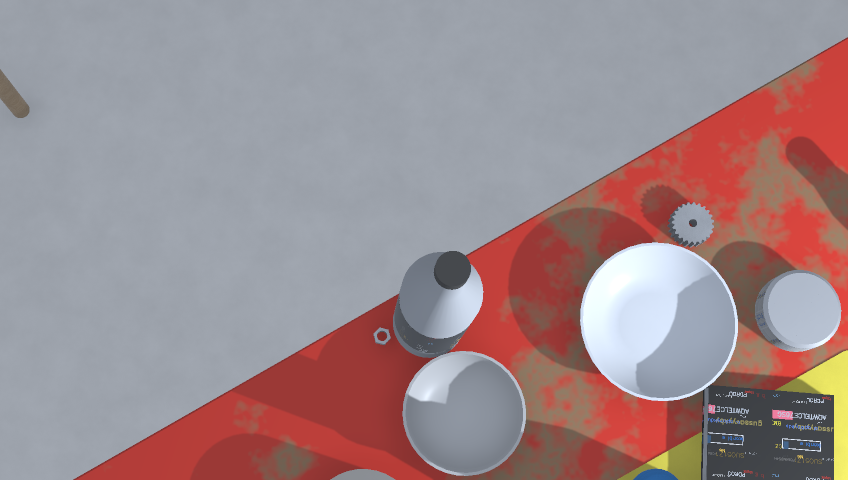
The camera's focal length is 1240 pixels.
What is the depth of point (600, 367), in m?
1.29
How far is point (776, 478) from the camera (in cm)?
128.9
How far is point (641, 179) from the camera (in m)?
1.37
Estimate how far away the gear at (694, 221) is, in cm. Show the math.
Real span: about 4.8 cm
Endpoints: (674, 237), (708, 211)
Span in the image = sqrt((708 - 674)^2 + (237 - 211)^2) = 43 px
Depth = focal length * real span / span in the image = 1240 * 4.8 / 43 = 138.4 cm
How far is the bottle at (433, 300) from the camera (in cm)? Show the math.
Real span: about 7.3 cm
Endpoints: (403, 280), (469, 325)
Span in the image = sqrt((469 - 403)^2 + (325 - 280)^2) = 80 px
Depth = focal length * real span / span in the image = 1240 * 7.3 / 80 = 113.2 cm
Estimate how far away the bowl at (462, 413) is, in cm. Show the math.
Real span: about 12.6 cm
Endpoints: (403, 413), (525, 413)
Span in the image = 525 - 403 = 122 px
Depth = focal length * real span / span in the image = 1240 * 12.6 / 122 = 128.1 cm
